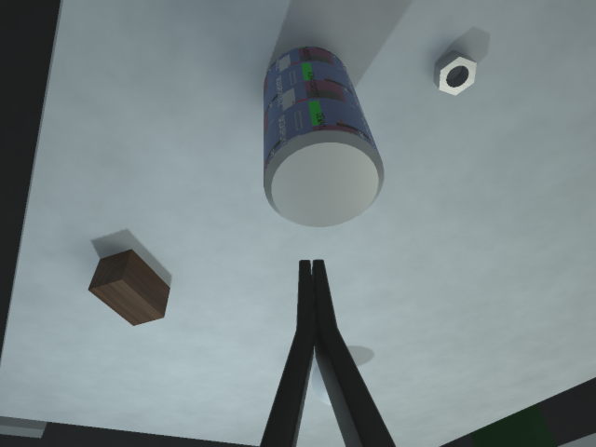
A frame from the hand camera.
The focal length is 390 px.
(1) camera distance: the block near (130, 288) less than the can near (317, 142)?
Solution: No.
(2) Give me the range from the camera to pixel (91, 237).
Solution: 15 in.
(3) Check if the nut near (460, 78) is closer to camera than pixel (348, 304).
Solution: Yes.
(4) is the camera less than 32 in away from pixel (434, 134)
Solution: Yes.
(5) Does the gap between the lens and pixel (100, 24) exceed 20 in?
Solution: No.
